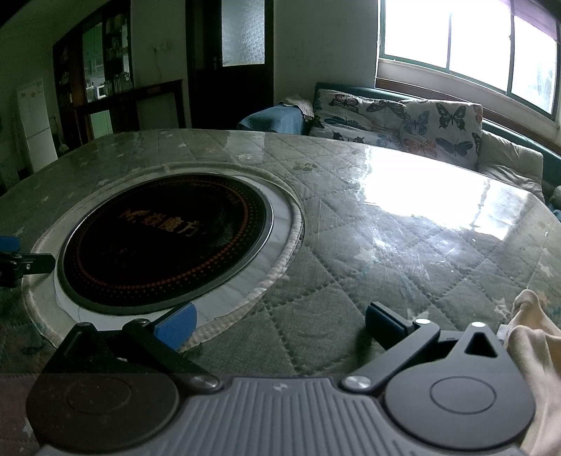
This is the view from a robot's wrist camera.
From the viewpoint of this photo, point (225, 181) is 0.312m away.
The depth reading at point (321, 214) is 0.250m.
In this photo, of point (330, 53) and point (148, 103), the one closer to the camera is point (330, 53).
